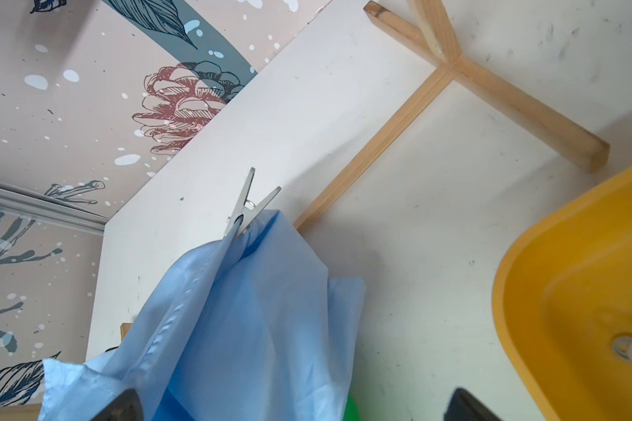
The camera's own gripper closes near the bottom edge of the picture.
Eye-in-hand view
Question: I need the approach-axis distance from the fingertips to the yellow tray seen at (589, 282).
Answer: Approx. 9.1 centimeters

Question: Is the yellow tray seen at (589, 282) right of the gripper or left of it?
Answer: Right

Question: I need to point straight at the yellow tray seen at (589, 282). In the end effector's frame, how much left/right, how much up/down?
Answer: Right: 17.9 centimeters and down: 2.2 centimeters

